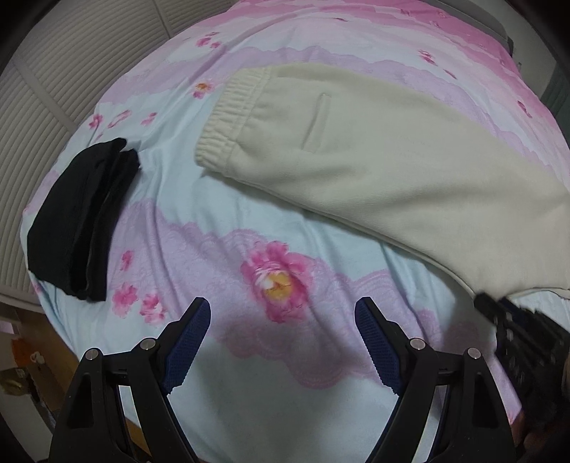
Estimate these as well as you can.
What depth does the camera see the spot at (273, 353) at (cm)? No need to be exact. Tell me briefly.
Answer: It's about 18 cm away.
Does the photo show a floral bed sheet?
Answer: yes
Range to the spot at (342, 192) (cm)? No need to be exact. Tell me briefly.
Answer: The spot at (342, 192) sits about 18 cm away.
